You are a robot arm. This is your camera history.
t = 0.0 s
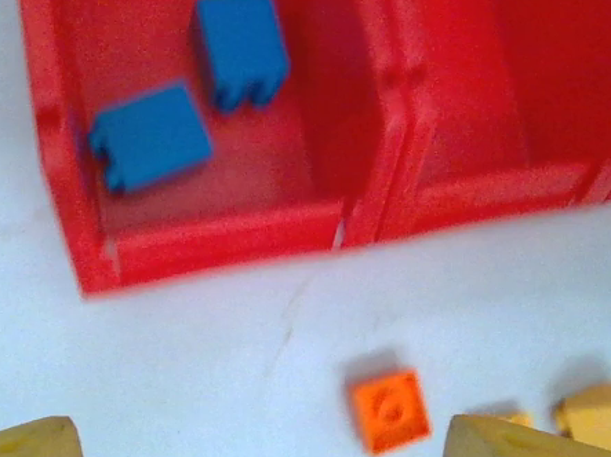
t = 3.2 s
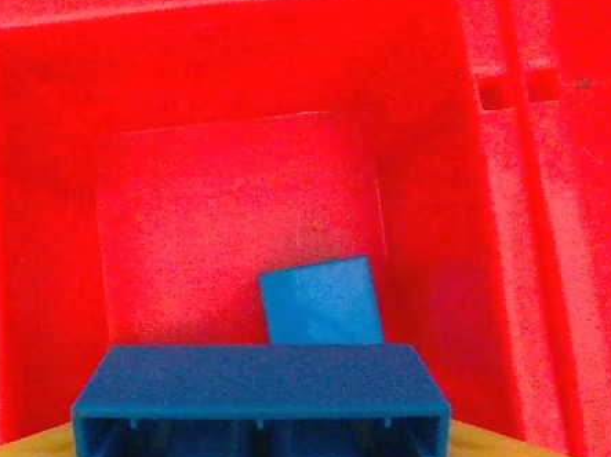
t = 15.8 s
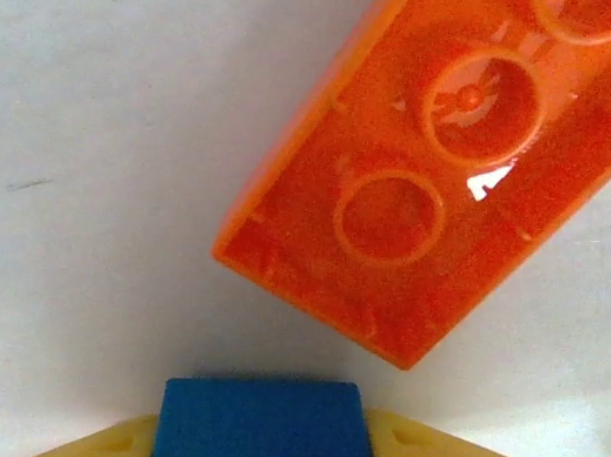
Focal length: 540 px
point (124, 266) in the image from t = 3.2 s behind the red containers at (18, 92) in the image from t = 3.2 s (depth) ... 56 mm
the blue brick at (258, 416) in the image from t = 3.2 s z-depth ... 68 mm
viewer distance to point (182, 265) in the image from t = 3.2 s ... 180 mm
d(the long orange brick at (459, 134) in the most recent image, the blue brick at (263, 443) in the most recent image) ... 50 mm
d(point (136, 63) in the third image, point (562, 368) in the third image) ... 81 mm
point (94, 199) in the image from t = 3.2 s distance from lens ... 177 mm
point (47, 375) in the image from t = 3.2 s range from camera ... 122 mm
